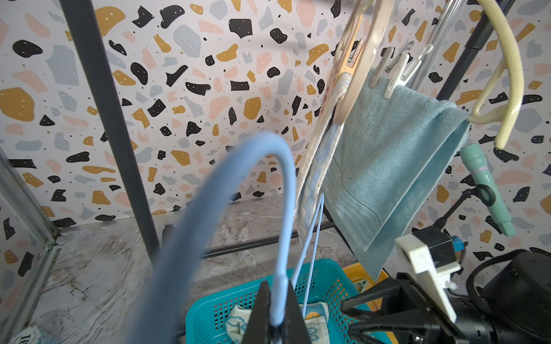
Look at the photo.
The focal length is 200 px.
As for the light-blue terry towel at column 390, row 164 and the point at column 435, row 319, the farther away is the light-blue terry towel at column 390, row 164.
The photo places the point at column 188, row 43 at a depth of 44 cm.
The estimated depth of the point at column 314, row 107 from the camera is 68 cm.
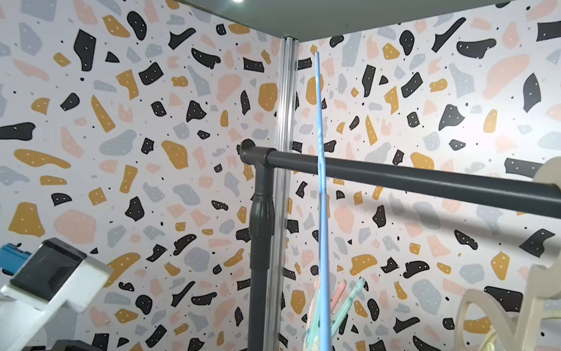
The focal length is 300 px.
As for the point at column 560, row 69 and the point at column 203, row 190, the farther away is the point at column 203, row 190.
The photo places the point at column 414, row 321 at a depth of 53 cm.
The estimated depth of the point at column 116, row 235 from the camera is 62 cm.
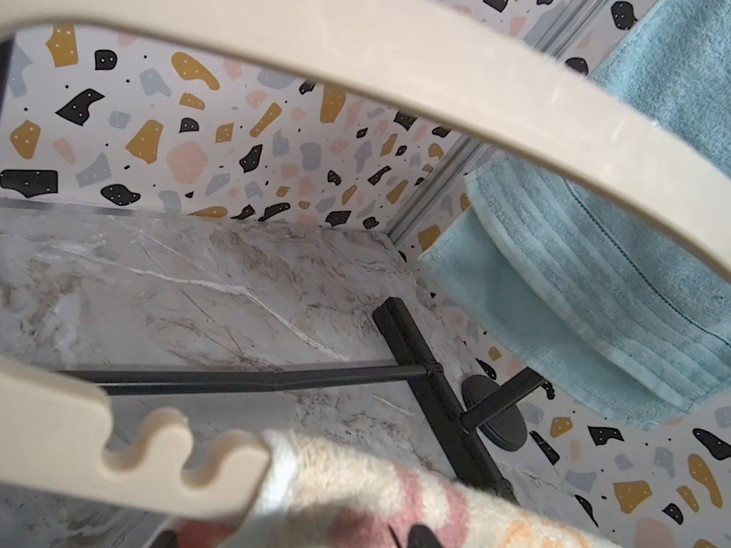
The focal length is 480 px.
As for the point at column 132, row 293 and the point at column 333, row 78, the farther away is the point at column 132, row 293.
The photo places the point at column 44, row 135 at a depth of 43 cm.
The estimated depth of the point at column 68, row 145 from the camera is 45 cm.
